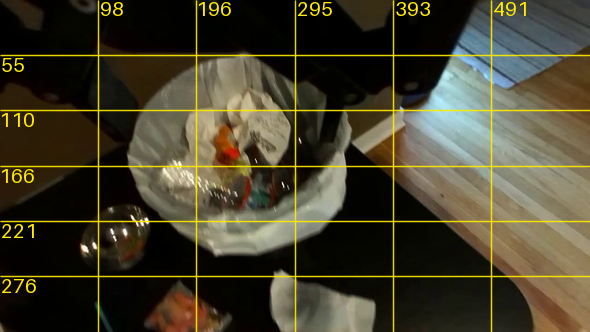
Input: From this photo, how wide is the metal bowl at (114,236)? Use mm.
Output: 117 mm
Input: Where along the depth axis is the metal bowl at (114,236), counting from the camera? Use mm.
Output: 619 mm
